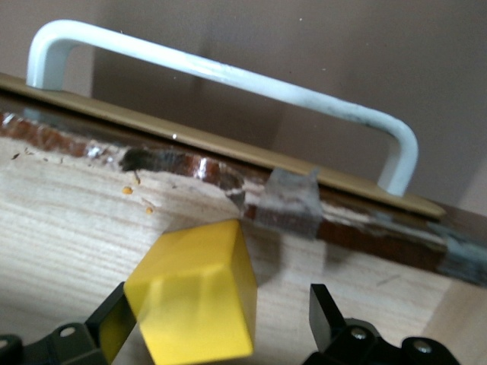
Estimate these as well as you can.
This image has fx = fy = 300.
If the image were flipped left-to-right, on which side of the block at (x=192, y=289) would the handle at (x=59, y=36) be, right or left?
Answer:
right
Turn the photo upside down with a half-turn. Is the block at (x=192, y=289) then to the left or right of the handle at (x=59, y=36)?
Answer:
left
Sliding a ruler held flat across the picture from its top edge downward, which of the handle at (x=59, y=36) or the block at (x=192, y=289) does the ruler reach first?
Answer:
the handle
